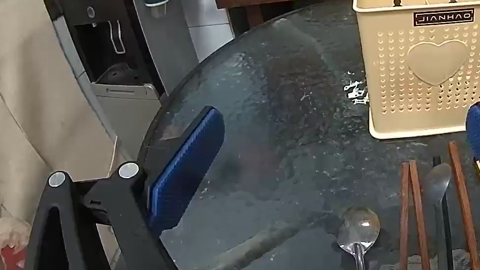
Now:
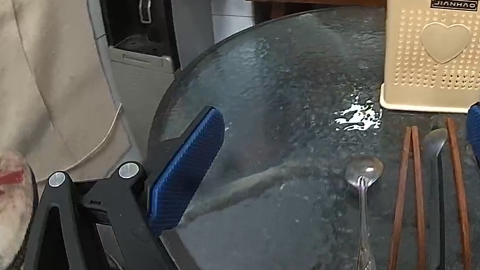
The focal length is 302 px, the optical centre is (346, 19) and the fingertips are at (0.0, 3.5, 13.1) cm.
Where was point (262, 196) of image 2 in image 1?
[253, 267]
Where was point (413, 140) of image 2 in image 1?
[412, 180]
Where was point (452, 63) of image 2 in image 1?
[448, 82]
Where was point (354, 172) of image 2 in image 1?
[350, 228]
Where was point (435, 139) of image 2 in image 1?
[437, 178]
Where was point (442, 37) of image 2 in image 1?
[433, 57]
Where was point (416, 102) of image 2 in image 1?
[412, 128]
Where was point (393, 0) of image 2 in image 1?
[366, 22]
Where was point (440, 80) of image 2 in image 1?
[437, 102]
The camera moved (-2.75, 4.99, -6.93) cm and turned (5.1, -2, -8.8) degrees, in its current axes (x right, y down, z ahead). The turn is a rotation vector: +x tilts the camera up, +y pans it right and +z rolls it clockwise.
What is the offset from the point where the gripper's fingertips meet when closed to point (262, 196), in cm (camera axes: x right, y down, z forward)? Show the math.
Same point in image 1: (253, 267)
Lens distortion: too large to triangulate
Estimated depth: about 23.3 cm
Right of the camera: about -7.6 cm
Down from the camera: about 16.0 cm
Offset = (right, down, depth) - fingertips = (-7.6, 16.0, 23.3) - (0.0, 3.5, 13.1) = (-7.6, 12.5, 10.2) cm
Would the fingertips close on that exact spot? no
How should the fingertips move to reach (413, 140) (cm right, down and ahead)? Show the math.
Same point in image 1: (412, 180)
Lens distortion: too large to triangulate
Estimated depth: about 30.5 cm
Right of the camera: about 7.3 cm
Down from the camera: about 13.1 cm
Offset = (right, down, depth) - fingertips = (7.3, 13.1, 30.5) - (0.0, 3.5, 13.1) = (7.3, 9.6, 17.4) cm
Would the fingertips close on that exact spot? no
